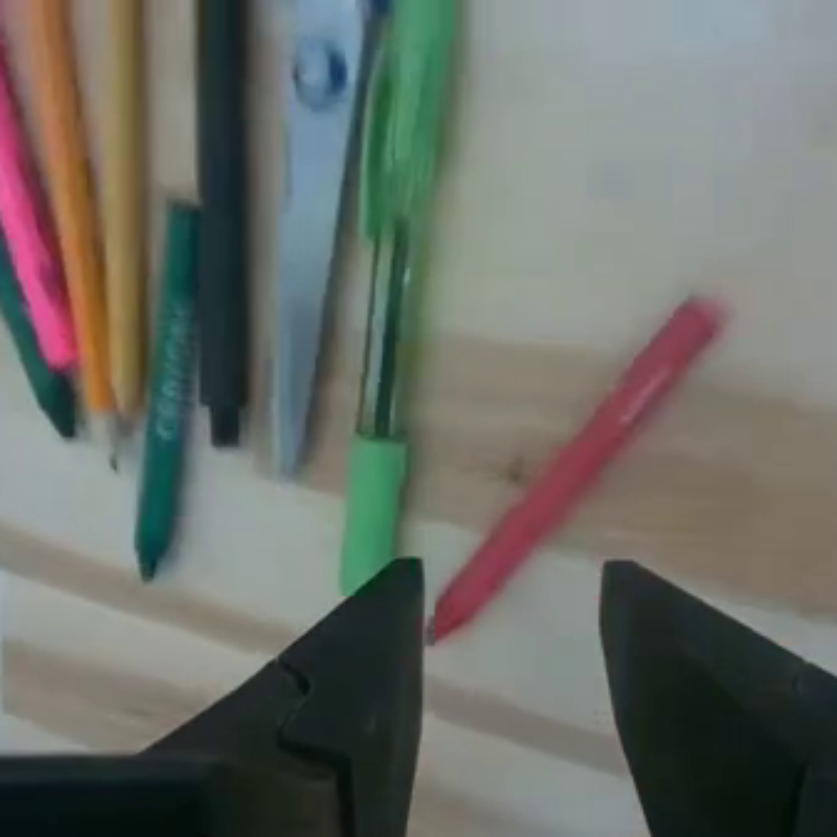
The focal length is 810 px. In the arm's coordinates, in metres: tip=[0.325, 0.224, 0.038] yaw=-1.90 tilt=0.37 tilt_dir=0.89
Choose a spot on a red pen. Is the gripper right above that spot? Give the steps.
Red pen: at (572, 465)
Spot straight below the gripper: (580, 493)
Error right in the picture ≈ -0.002 m
Error up in the picture ≈ 0.006 m
Picture right, in the arm's axes = (cos(yaw), sin(yaw)) = (cos(-1.90), sin(-1.90)) = (-0.323, -0.946)
Picture up, in the arm's axes = (-sin(yaw), cos(yaw)) = (0.946, -0.323)
Move = error right × picture right + error up × picture up = -0.002 × (-0.323, -0.946) + 0.006 × (0.946, -0.323) = (0.006, 0.000) m
Goal = tip + move = (0.325, 0.224) + (0.006, 0.000) = (0.331, 0.224) m
Distance to move = √(0.006² + 0.000²) = 0.006 m
Lined up (within 0.02 m)? 0.006 < 0.02, so yes
